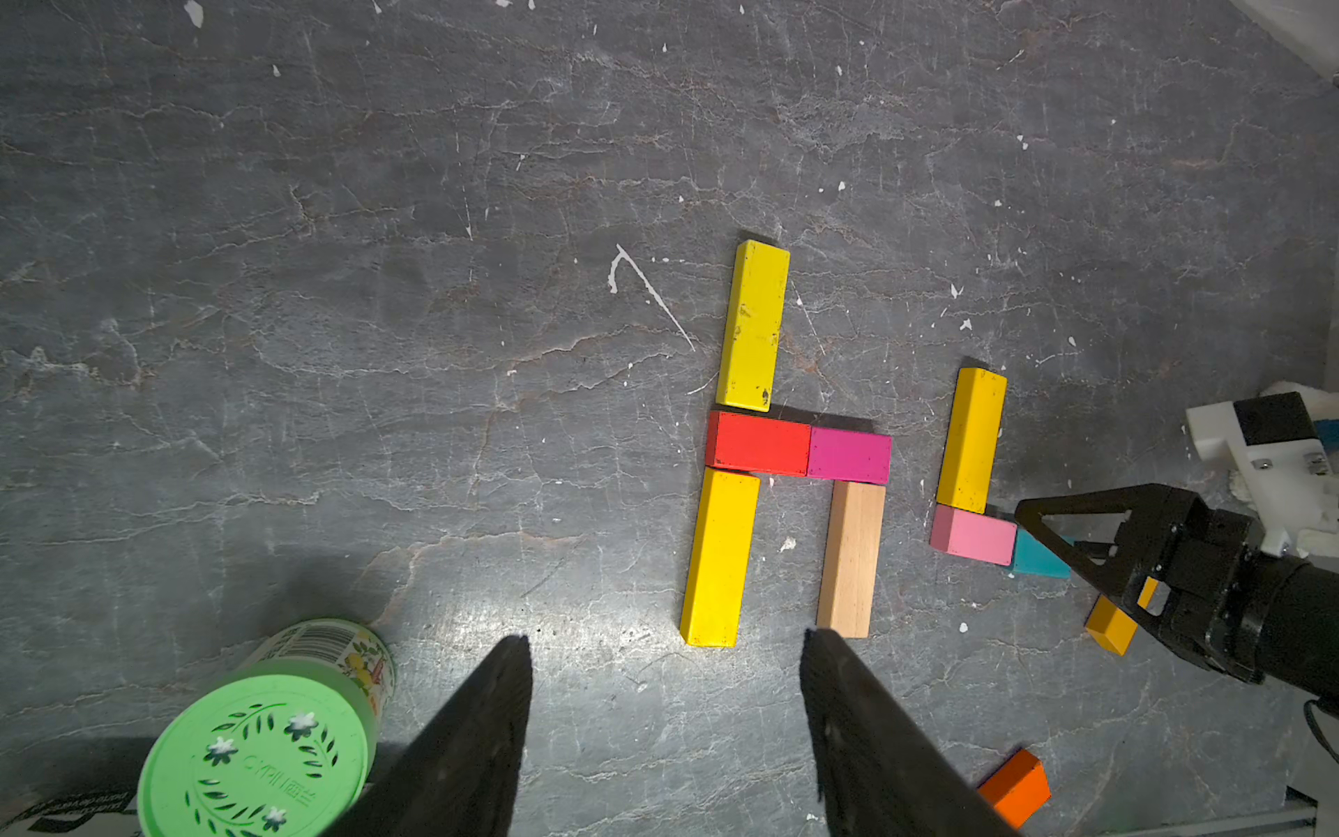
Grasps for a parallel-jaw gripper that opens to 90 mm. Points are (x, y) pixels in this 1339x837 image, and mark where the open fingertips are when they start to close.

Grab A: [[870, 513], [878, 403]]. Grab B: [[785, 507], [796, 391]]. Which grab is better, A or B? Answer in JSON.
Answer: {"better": "B", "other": "finger_hits_object"}

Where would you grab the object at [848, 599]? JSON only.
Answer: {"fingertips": [[676, 520], [760, 527]]}

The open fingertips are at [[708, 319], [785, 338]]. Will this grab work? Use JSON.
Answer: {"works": true}

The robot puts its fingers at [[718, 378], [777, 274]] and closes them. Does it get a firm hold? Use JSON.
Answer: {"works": false, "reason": "too_narrow"}

